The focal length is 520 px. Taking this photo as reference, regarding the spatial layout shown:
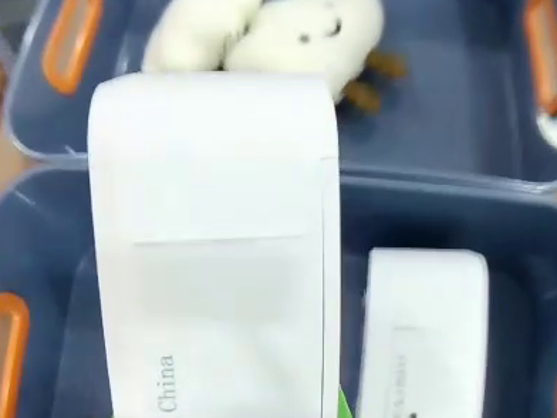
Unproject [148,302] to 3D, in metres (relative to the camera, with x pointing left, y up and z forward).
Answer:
(0.024, -0.017, 0.092)

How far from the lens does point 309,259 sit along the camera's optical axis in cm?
9.5

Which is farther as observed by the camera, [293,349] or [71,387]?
[71,387]

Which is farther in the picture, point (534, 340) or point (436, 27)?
point (436, 27)

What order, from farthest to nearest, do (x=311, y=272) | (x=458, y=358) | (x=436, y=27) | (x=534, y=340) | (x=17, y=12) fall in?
(x=17, y=12) → (x=436, y=27) → (x=534, y=340) → (x=458, y=358) → (x=311, y=272)

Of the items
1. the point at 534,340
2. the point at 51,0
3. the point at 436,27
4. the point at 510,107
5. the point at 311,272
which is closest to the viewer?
the point at 311,272

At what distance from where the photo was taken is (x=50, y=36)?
0.26 m

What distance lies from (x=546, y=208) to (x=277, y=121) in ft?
0.47

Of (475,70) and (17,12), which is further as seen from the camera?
(17,12)

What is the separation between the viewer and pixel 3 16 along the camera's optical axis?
1032 mm

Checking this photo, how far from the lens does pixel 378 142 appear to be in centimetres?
29.6

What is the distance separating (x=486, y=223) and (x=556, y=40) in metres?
0.11

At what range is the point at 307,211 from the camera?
3.69 inches

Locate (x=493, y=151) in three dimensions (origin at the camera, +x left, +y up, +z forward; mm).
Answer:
(-128, 36, 288)

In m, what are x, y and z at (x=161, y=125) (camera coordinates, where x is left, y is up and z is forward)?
(0.021, 0.015, 0.090)

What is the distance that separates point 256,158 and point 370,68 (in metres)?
0.24

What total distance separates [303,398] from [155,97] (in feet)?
0.21

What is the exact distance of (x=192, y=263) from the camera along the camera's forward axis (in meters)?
0.09

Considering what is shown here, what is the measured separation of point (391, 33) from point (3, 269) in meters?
0.27

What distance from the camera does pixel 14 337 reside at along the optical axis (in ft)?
0.74

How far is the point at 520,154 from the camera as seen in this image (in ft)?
0.92

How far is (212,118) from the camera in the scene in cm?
9.1
